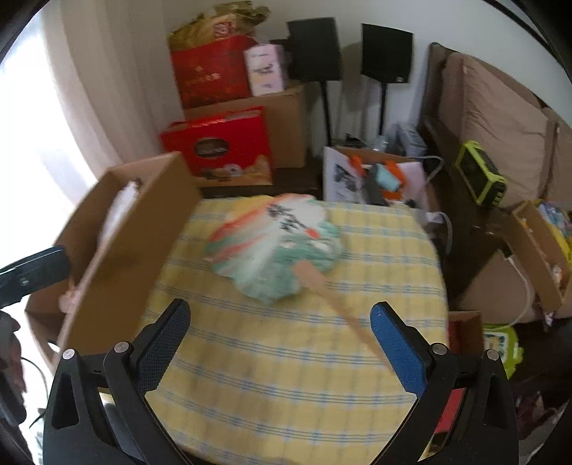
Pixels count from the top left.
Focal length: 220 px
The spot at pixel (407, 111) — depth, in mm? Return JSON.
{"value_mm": 770}

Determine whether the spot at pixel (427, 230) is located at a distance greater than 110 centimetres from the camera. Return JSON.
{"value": false}

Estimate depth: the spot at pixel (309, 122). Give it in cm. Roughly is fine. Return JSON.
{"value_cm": 89}

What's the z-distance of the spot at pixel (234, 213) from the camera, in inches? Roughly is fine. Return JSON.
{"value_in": 14}

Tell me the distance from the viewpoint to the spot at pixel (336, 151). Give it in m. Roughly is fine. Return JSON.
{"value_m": 0.65}

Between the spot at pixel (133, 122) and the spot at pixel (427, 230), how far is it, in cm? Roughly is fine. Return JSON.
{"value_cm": 81}

